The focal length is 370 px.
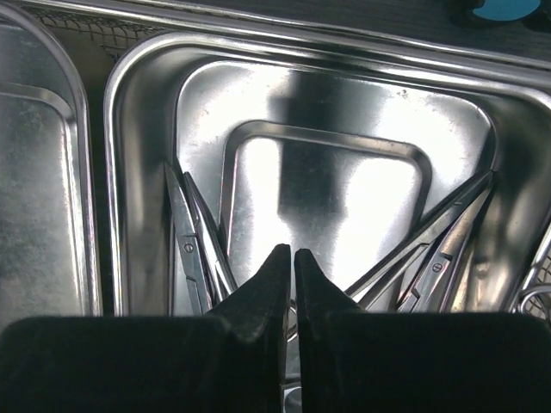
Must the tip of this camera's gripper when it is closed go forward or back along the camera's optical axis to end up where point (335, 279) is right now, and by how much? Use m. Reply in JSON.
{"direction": "forward", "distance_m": 0.041}

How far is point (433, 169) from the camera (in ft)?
0.547

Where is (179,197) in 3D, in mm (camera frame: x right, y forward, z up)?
(-45, 179, 4)

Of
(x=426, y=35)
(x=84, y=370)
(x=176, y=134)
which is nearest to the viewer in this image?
(x=84, y=370)

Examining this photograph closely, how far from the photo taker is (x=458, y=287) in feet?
0.598

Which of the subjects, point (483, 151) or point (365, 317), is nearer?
point (365, 317)

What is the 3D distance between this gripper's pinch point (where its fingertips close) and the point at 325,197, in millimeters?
41

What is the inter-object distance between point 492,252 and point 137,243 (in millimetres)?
155

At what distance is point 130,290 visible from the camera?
156 mm

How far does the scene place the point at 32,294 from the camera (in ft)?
0.697

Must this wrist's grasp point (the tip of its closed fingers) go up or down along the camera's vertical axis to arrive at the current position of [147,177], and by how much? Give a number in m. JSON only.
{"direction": "up", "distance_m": 0.032}

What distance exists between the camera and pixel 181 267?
0.648 feet

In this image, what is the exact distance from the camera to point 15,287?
0.695 feet

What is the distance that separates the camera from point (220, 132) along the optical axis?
17.1 cm

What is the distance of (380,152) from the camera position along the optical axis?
167 mm

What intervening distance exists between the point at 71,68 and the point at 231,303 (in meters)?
0.091

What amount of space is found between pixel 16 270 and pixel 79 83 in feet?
0.451

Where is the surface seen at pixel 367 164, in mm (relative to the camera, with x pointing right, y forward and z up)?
(42, 169, 19)

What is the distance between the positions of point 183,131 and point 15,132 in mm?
79

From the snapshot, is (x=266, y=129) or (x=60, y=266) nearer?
(x=266, y=129)

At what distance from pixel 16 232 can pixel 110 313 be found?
8.4 centimetres

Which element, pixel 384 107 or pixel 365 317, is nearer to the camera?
pixel 365 317

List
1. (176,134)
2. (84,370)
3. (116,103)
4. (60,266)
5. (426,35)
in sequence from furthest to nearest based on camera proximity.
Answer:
(60,266)
(176,134)
(426,35)
(116,103)
(84,370)

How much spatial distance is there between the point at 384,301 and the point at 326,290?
0.350 feet

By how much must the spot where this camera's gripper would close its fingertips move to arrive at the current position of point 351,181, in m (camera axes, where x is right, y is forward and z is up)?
(0.029, 0.024, 0.031)

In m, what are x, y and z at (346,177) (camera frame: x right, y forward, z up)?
(0.033, 0.172, 0.013)

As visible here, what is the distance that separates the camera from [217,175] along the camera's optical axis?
7.02 inches
